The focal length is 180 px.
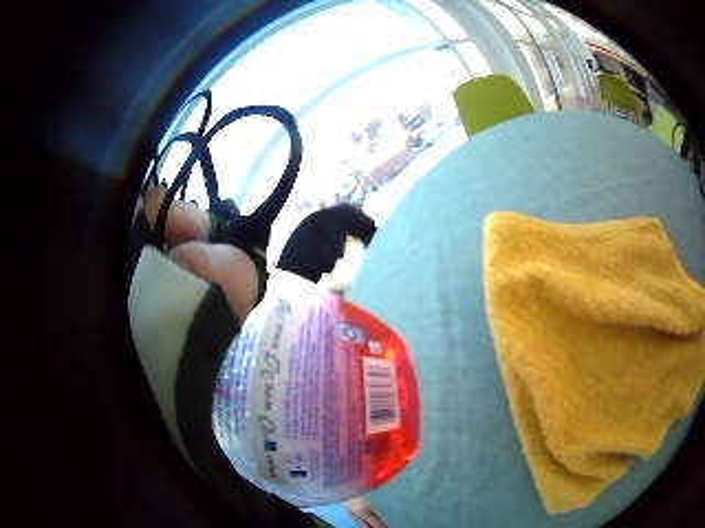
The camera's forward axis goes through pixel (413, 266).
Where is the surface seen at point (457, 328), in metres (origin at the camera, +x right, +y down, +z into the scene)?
(0.043, 0.062, 0.168)

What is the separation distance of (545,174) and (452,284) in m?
0.206

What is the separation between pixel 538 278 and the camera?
0.400 feet

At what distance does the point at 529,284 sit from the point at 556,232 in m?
0.070

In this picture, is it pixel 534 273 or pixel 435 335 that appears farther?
pixel 435 335

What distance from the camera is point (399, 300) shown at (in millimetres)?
239

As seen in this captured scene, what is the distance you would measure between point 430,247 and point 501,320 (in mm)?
148

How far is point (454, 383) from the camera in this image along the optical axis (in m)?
0.139

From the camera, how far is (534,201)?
18.1cm

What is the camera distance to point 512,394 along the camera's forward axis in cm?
10.1

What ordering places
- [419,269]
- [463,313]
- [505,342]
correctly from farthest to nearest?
1. [419,269]
2. [463,313]
3. [505,342]

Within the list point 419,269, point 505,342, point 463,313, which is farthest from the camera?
point 419,269

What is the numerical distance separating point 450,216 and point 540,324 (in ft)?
0.622

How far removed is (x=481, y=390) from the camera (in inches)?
4.82

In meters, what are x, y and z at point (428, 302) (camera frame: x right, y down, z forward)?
(0.018, 0.042, 0.207)

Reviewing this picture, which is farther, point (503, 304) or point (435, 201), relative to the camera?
point (435, 201)

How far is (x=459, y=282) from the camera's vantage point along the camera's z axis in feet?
0.633

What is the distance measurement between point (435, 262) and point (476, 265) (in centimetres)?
5.9

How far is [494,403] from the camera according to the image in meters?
0.109

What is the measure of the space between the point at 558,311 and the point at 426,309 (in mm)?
138

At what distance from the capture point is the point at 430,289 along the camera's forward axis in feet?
0.703

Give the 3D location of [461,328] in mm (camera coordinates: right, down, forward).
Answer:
(47, 61, 165)

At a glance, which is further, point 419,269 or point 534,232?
point 419,269
